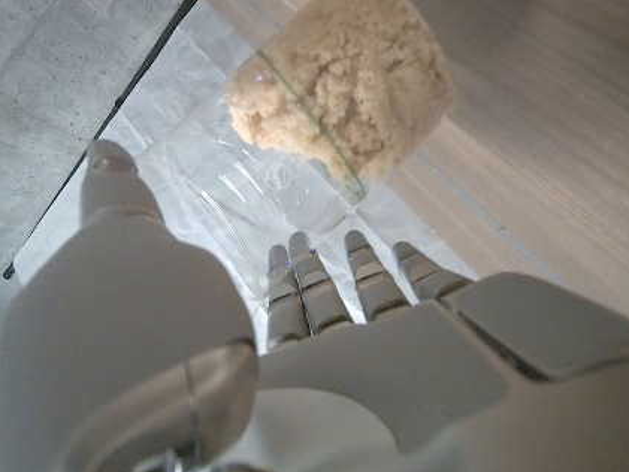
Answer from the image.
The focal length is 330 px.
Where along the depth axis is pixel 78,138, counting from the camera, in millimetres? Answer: 929 millimetres or so.
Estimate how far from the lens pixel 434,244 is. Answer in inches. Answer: Looks like 22.8 inches.
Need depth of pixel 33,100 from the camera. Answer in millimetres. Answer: I'd say 783 millimetres.
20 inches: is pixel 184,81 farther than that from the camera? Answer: Yes.
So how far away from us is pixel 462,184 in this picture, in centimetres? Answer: I'd say 30.4 centimetres.
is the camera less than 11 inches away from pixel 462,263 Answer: No.
